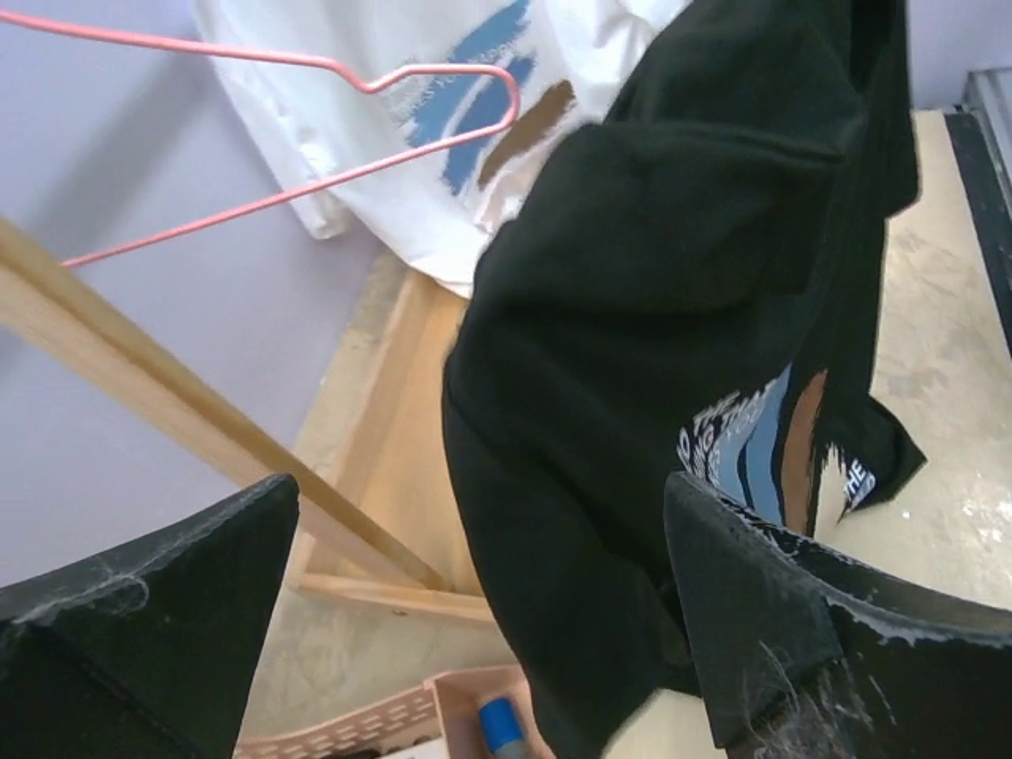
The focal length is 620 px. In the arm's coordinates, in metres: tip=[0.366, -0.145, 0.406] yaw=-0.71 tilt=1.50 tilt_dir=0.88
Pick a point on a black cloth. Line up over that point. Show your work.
Black cloth: at (672, 315)
Where the gripper would land: (536, 565)
Error right in the picture ≈ 0.054 m
Error up in the picture ≈ 0.054 m
Picture right, in the arm's axes = (cos(yaw), sin(yaw)) = (cos(-0.71), sin(-0.71)) = (0.758, -0.652)
Picture up, in the arm's axes = (-sin(yaw), cos(yaw)) = (0.652, 0.758)
Move = error right × picture right + error up × picture up = 0.054 × (0.758, -0.652) + 0.054 × (0.652, 0.758) = (0.076, 0.006) m
Target = tip + move = (0.366, -0.145) + (0.076, 0.006) = (0.442, -0.139) m
Distance to move = √(0.076² + 0.006²) = 0.076 m
Lined up already (within 0.02 m)? 0.076 ≥ 0.02, so no
